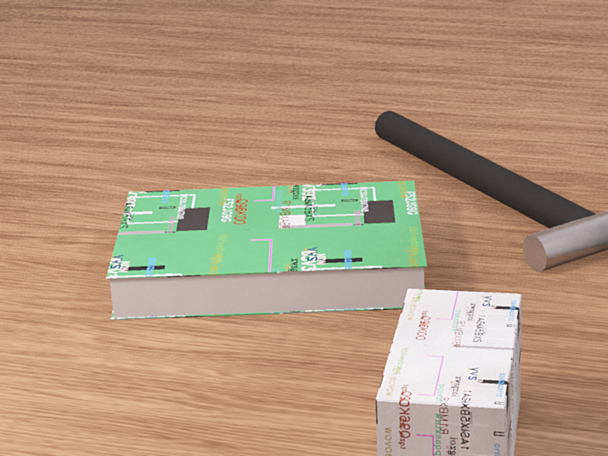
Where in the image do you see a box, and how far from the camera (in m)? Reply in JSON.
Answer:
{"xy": [452, 376], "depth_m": 0.823}

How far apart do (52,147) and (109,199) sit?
135 millimetres

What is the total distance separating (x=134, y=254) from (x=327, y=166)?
10.22 inches

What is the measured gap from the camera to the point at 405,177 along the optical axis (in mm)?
1260

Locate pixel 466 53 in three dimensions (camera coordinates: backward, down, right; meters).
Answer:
(-1.533, -0.170, 0.158)

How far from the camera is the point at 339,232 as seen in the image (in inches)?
43.13

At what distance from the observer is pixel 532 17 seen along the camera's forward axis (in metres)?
1.628

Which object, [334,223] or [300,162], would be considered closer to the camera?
[334,223]

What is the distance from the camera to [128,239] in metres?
1.101

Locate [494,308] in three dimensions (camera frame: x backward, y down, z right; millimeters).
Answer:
(-890, 45, 107)

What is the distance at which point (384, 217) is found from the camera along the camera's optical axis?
3.655ft

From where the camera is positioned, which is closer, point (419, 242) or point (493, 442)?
point (493, 442)

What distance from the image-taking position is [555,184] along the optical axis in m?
1.234

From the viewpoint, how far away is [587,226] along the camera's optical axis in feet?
3.612

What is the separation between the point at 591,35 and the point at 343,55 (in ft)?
0.816

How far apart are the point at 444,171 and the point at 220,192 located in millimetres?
194

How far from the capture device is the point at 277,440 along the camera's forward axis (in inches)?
35.97

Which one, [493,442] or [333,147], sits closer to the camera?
[493,442]
